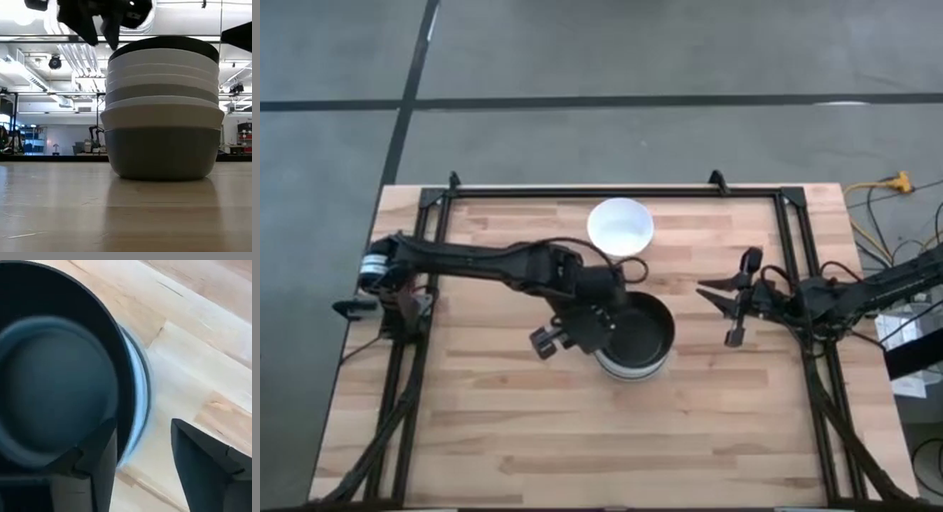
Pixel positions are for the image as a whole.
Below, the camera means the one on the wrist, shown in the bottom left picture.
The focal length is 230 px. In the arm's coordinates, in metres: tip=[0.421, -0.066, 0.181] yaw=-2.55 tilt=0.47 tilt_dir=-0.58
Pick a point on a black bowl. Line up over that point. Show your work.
Black bowl: at (10, 373)
Spot straight below the gripper: (160, 415)
Error right in the image ≈ -0.134 m
Error up in the image ≈ 0.042 m
Image right, in the arm's axes = (cos(yaw), sin(yaw)) = (cos(-2.55), sin(-2.55)) = (-0.830, -0.558)
Image up, in the arm's axes = (-sin(yaw), cos(yaw)) = (0.558, -0.830)
Move = error right · image right + error up · image up = -0.134 · (-0.830, -0.558) + 0.042 · (0.558, -0.830) = (0.135, 0.040) m
Target = tip + move = (0.421, -0.066) + (0.135, 0.040) = (0.556, -0.026) m
Distance to move = √(0.135² + 0.040²) = 0.141 m
Lined up to begin with (within 0.02 m)? 0.141 ≥ 0.02, so no
